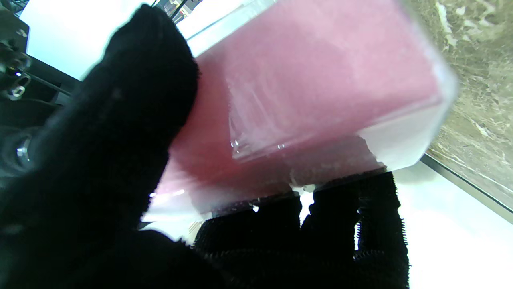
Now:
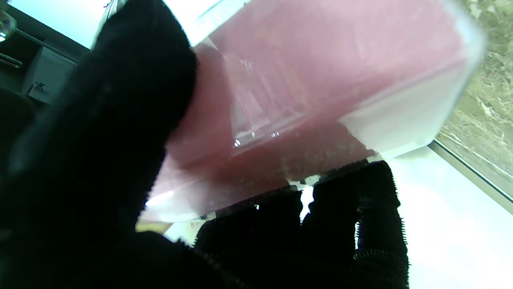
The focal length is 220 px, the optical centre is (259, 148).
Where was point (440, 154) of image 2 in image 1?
[446, 177]
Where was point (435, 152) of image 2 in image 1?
[442, 175]
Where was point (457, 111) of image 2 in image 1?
[454, 133]
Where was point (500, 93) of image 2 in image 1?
[491, 114]
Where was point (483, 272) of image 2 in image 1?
out of view
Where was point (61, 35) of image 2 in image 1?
[76, 80]
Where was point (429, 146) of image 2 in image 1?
[433, 169]
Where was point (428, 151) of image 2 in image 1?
[434, 175]
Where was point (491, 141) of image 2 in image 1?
[494, 161]
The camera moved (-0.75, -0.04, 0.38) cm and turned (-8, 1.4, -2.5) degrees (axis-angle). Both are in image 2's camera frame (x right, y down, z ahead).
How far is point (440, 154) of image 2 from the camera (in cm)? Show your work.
In image 1: (446, 177)
Lens distortion: small
With the camera's turn undone = (446, 177) rotated by (8, -1.4, 2.5) degrees = (434, 154)
Parallax in x = 434 − 440 = -6 px, too small to triangulate
Depth ≈ 47.4 cm
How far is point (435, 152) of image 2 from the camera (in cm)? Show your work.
In image 1: (442, 175)
Lens distortion: small
With the camera's turn undone = (442, 175) rotated by (8, -1.4, 2.5) degrees = (431, 152)
Parallax in x = 431 − 435 = -4 px, too small to triangulate
Depth ≈ 48.3 cm
